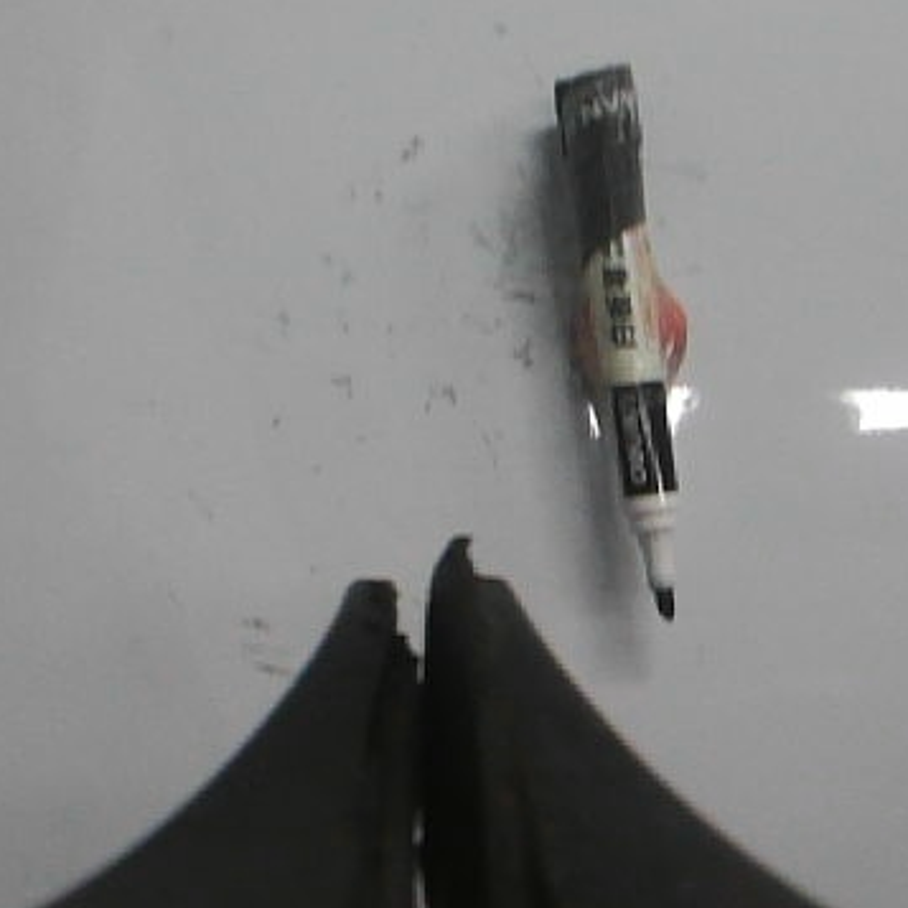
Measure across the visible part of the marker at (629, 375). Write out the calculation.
Physical size ≈ 13.5 cm
Edges: (595, 72), (654, 598)
Size in the image = √((654 - 595)² + (598 - 72)²) = 529 px
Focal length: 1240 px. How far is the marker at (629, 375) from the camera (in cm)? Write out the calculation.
Distance = focal length · physical size / size in the image = 1240 · 13.5 / 529 = 31.6 cm
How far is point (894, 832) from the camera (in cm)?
32.8
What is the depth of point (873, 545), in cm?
33.4
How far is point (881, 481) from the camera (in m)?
0.336
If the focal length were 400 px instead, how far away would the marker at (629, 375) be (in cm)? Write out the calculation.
Distance = focal length · physical size / size in the image = 400 · 13.5 / 529 = 10.2 cm
